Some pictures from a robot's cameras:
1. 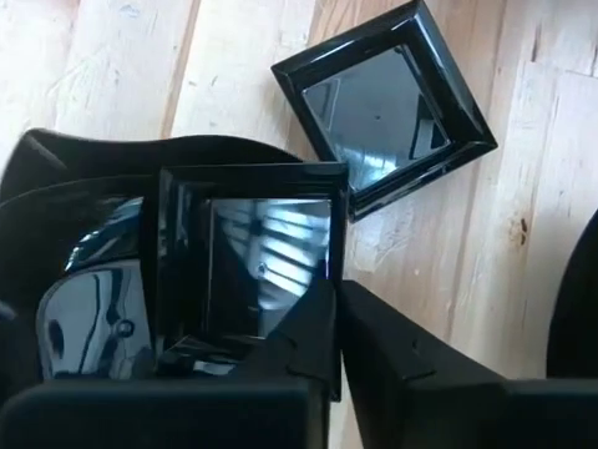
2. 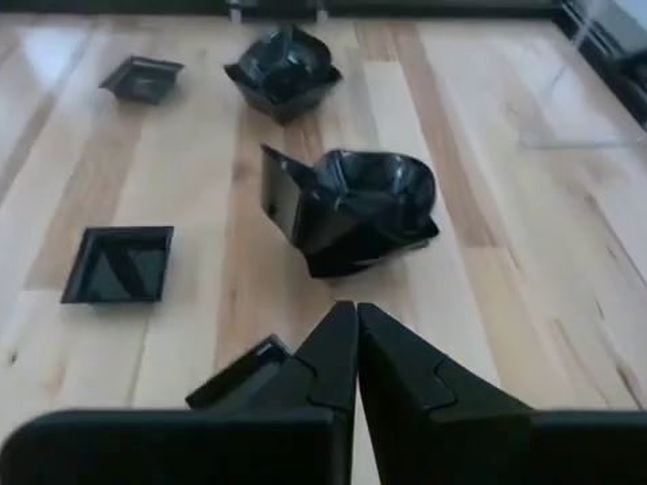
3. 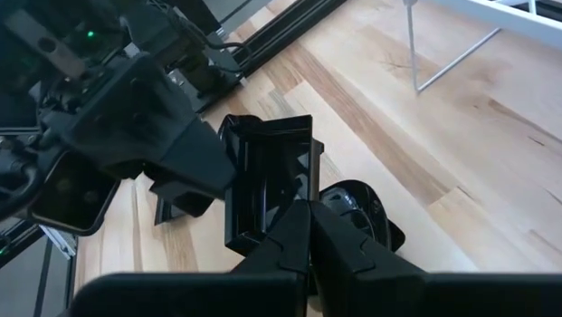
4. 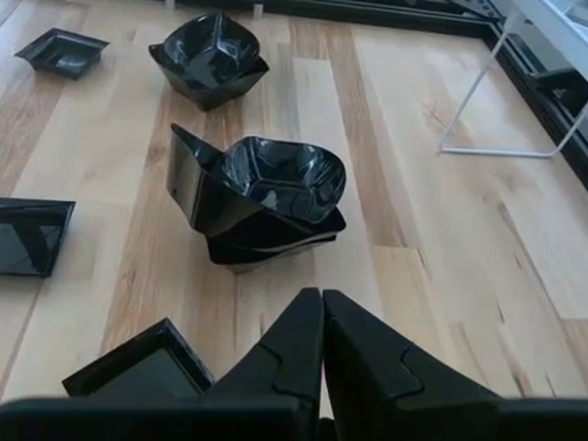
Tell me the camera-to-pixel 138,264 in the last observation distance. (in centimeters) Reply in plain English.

Estimated at 29.0 centimetres.

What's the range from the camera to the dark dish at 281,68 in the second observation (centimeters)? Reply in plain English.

It's 41.1 centimetres away.

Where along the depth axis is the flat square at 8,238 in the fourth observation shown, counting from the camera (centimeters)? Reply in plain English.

Roughly 27.7 centimetres.

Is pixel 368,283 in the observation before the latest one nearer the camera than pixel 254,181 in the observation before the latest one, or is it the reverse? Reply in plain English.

Should be pixel 368,283 in the observation before the latest one.

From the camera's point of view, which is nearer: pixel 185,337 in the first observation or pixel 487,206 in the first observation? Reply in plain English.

Pixel 185,337 in the first observation.

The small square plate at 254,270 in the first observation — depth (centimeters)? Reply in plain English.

11.5 centimetres or so.

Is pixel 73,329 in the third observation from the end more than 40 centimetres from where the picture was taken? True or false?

false

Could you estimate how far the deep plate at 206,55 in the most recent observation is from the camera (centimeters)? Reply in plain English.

Maybe 41.0 centimetres.

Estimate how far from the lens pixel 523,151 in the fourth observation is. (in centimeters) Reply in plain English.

Close to 44.7 centimetres.

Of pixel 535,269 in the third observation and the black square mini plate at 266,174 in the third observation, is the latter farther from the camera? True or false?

false

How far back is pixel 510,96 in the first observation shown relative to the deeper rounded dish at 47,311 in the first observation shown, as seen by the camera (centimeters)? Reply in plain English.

My estimate is 4.6 centimetres.

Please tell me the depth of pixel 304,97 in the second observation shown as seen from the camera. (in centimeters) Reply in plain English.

The depth is 40.3 centimetres.

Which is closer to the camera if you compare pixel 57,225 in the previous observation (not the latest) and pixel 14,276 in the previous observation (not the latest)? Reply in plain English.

Pixel 57,225 in the previous observation (not the latest) is in front.

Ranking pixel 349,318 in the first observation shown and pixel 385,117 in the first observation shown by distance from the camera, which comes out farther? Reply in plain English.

Pixel 385,117 in the first observation shown is further away.

